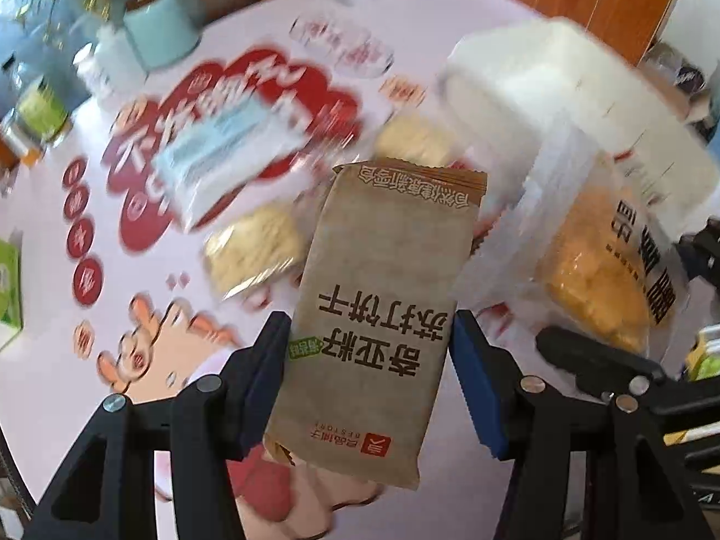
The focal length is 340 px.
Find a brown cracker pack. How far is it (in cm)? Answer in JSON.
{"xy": [374, 301], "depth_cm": 11.4}
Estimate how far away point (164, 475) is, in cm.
19.9
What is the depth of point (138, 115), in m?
0.399
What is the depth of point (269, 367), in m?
0.090
